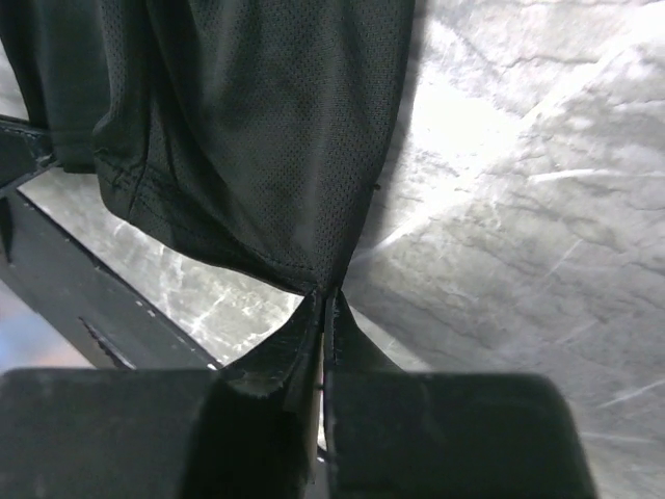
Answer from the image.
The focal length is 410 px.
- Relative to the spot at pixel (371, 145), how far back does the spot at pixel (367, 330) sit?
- By about 1.5 in.
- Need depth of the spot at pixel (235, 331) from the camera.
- I'd estimate 8.2 in.
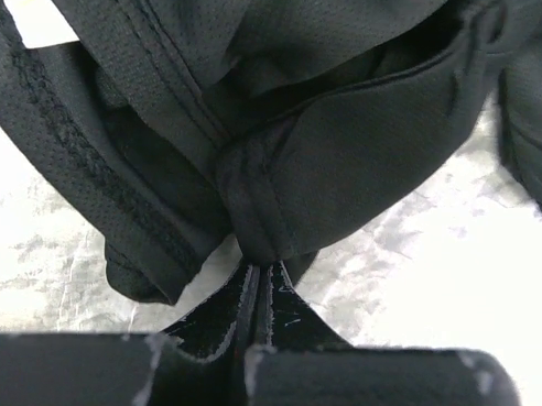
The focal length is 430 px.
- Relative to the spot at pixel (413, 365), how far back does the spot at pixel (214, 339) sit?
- By about 1.7 in.
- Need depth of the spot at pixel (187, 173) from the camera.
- I'd estimate 5.0 in.
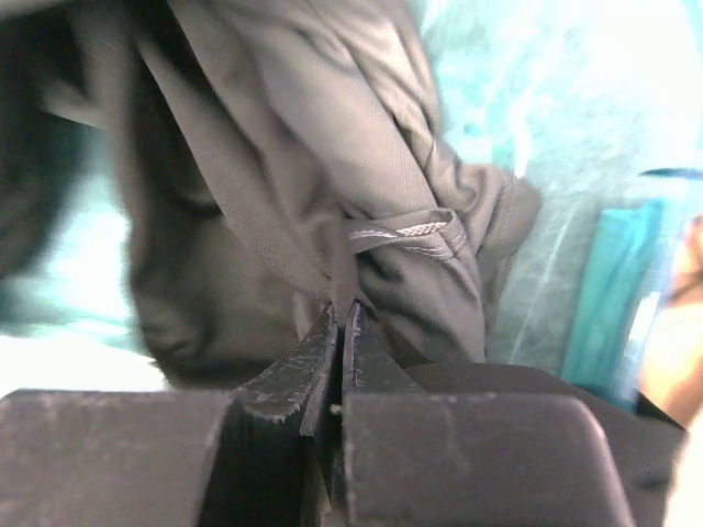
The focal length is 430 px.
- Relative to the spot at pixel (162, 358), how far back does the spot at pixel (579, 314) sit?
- By about 1.9 in.
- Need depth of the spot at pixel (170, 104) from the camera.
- I'd estimate 6.6 in.
